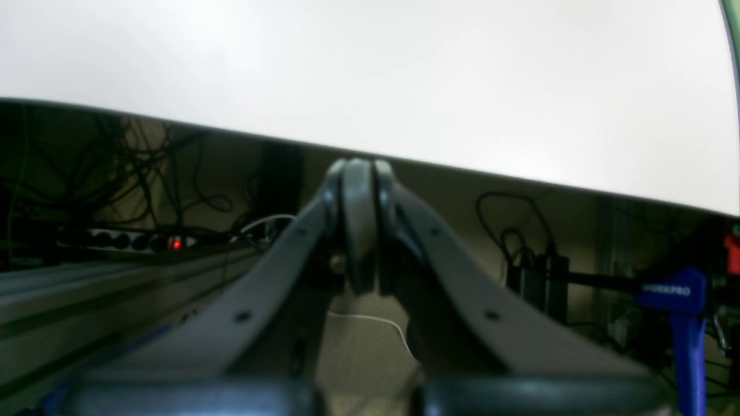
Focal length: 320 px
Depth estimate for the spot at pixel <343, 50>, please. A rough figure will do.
~0.17 m.
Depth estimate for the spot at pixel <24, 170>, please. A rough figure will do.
~0.84 m.
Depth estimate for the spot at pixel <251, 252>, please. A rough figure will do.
~0.61 m.
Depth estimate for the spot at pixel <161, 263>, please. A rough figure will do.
~0.30 m.
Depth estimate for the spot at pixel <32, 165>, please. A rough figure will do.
~0.85 m.
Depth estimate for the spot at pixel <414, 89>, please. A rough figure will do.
~0.18 m.
